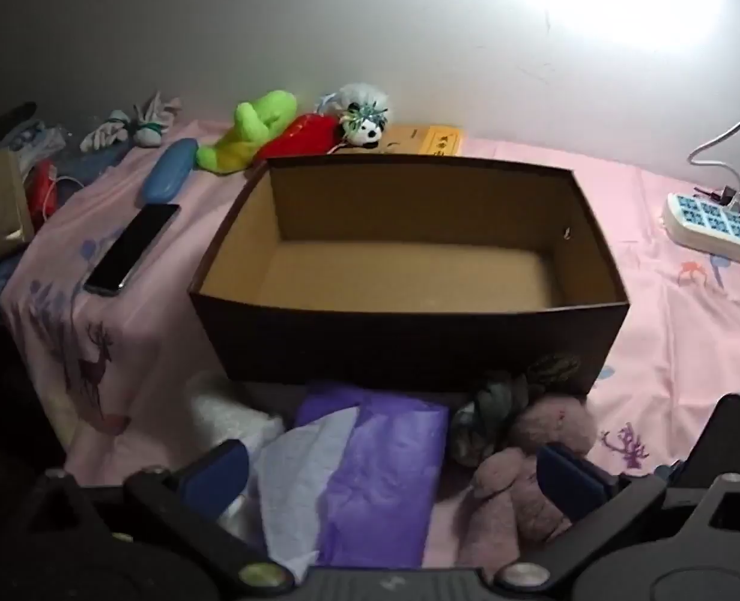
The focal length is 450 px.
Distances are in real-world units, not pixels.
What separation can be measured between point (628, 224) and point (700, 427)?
0.309m

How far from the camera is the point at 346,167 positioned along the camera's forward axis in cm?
44.9

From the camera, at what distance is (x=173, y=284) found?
505 millimetres

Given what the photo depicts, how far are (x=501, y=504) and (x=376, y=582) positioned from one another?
241 millimetres

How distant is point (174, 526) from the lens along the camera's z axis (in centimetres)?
6.9

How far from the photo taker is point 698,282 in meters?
0.427

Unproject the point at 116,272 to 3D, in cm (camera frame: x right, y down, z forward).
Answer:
(-33.5, -4.2, 52.3)

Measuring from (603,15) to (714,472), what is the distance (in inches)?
24.33

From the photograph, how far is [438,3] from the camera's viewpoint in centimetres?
56.5

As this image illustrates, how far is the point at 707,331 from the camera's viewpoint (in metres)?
0.383

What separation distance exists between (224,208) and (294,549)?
19.63 inches

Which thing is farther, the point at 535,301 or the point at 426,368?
the point at 535,301

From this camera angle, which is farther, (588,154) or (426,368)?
(588,154)

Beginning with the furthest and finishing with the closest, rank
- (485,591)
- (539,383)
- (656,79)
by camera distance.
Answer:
(656,79) > (539,383) > (485,591)

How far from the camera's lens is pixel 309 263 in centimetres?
49.0

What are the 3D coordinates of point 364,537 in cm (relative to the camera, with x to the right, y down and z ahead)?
(-0.5, 12.9, 22.2)

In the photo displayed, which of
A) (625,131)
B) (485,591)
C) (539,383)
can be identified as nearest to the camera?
(485,591)

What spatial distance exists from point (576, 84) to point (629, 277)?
1.120 feet

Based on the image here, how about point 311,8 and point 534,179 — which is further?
point 311,8

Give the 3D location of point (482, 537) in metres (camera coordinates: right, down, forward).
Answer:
(0.071, 0.151, 0.251)

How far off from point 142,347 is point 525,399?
40.0 centimetres

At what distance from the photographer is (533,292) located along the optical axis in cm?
44.4

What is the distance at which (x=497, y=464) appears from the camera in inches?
10.98
